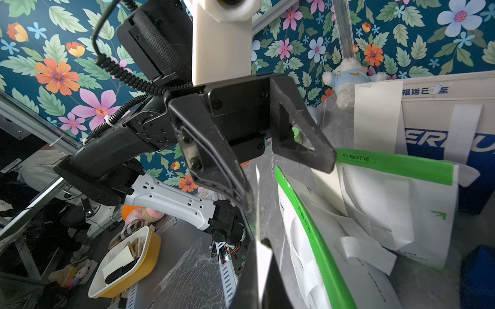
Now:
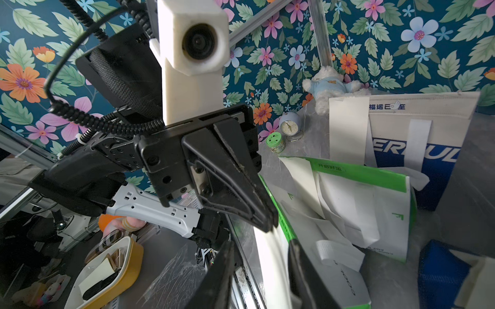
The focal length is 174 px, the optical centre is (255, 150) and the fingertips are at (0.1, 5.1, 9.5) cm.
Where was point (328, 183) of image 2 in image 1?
[354, 176]
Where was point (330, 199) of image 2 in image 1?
[355, 194]
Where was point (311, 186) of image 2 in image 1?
[334, 180]
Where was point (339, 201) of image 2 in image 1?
[366, 196]
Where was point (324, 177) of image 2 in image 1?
[349, 169]
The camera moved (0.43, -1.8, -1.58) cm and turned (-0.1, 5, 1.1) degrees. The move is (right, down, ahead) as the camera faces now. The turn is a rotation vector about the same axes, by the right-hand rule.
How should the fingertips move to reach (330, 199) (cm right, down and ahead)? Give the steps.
Match in image 1: (355, 194)
Lens distortion: small
With the camera's turn undone = (355, 194) rotated by (0.1, -5, -1.1) degrees = (336, 190)
Shift in y = 190 - 199 = -9 px, too small to triangulate
Depth ≈ 30.7 cm
Right of the camera ≈ 13.3 cm
Down from the camera ≈ 8.1 cm
From the fingertips = (right, down, depth) - fingertips = (13.3, 8.1, 30.7) - (0.1, 5.1, 9.5) = (13.2, 3.0, 21.2) cm
Would closing now pinch that exact spot? no
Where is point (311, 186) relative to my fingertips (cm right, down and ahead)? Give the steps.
Match in image 1: (334, 180)
Lens distortion: small
With the camera's turn undone = (334, 180) rotated by (0.1, -5, -1.1) degrees = (317, 177)
Shift in y = 177 - 186 = -9 px, too small to triangulate
Depth ≈ 31.5 cm
Right of the camera ≈ 10.2 cm
Down from the camera ≈ 6.2 cm
From the fingertips = (right, down, depth) - fingertips = (10.2, 6.2, 31.5) - (0.1, 5.1, 9.5) = (10.1, 1.1, 22.0) cm
Would closing now pinch that exact spot? no
